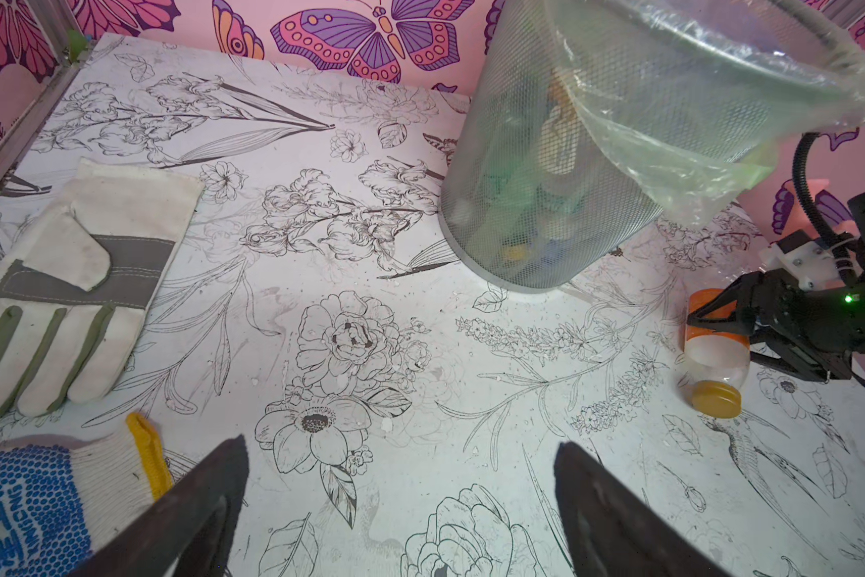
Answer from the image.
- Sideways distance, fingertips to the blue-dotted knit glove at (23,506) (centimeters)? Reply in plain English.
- 25.8 centimeters left to line up with the blue-dotted knit glove at (23,506).
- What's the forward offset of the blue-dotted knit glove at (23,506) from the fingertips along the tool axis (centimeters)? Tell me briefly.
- 7.5 centimeters more.
